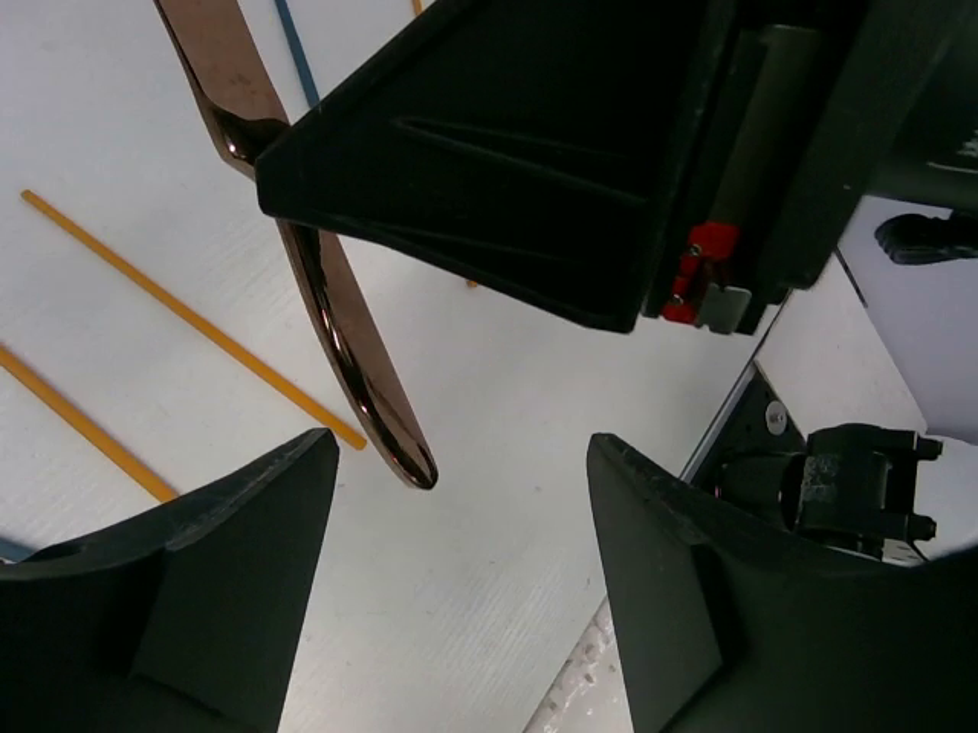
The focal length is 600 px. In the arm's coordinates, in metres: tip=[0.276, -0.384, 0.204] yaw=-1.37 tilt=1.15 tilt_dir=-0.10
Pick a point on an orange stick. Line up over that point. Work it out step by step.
Orange stick: pixel (155, 289)
Where the gripper would land: (420, 448)
Offset right in the picture ≈ -0.060 m
Offset up in the picture ≈ 0.076 m
Picture right, in the arm's axes = (cos(yaw), sin(yaw)) = (cos(-1.37), sin(-1.37)) = (0.199, -0.980)
Picture up, in the arm's axes = (-sin(yaw), cos(yaw)) = (0.980, 0.199)
Move = offset right × picture right + offset up × picture up = -0.060 × (0.199, -0.980) + 0.076 × (0.980, 0.199) = (0.063, 0.074) m
New position = tip + move = (0.276, -0.384) + (0.063, 0.074) = (0.339, -0.310) m
Length of the move = √(0.063² + 0.074²) = 0.097 m
Lined up before moving (within 0.02 m)? 0.097 ≥ 0.02, so no
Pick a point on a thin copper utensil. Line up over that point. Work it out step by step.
Thin copper utensil: pixel (242, 110)
Where the gripper would land: (420, 448)
Offset right in the picture ≈ -0.060 m
Offset up in the picture ≈ 0.060 m
Picture right, in the arm's axes = (cos(yaw), sin(yaw)) = (cos(-1.37), sin(-1.37)) = (0.199, -0.980)
Picture up, in the arm's axes = (-sin(yaw), cos(yaw)) = (0.980, 0.199)
Move = offset right × picture right + offset up × picture up = -0.060 × (0.199, -0.980) + 0.060 × (0.980, 0.199) = (0.047, 0.071) m
New position = tip + move = (0.276, -0.384) + (0.047, 0.071) = (0.323, -0.313) m
Length of the move = √(0.047² + 0.071²) = 0.085 m
Lined up before moving (within 0.02 m)? 0.085 ≥ 0.02, so no
